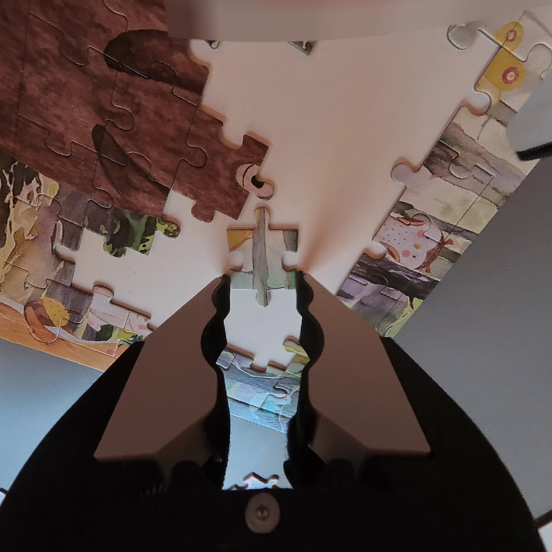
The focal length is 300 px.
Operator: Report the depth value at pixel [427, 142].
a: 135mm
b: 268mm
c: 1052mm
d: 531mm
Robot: a
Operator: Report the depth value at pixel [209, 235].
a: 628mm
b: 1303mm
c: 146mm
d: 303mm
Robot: c
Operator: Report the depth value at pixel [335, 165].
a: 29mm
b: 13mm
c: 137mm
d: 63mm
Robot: c
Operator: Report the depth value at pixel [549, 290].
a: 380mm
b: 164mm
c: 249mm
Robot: b
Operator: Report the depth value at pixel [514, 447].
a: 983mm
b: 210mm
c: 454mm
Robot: b
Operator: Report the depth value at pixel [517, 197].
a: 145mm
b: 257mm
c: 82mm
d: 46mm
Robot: a
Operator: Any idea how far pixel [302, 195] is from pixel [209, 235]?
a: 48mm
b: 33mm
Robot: a
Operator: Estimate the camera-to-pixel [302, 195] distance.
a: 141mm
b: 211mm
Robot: a
